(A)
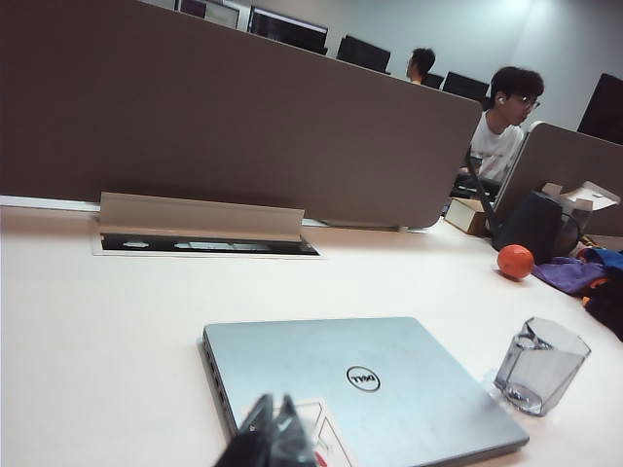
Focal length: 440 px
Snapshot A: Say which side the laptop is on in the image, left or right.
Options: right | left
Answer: right
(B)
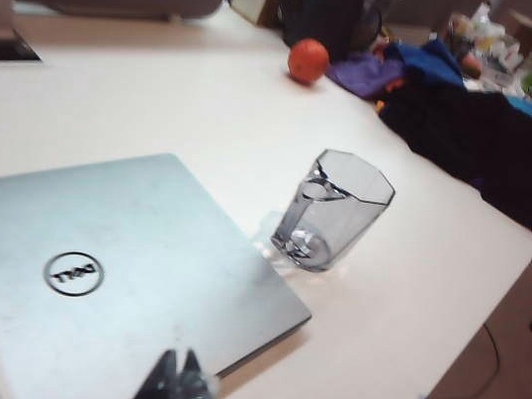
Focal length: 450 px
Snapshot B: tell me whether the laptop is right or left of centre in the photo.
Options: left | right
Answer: left
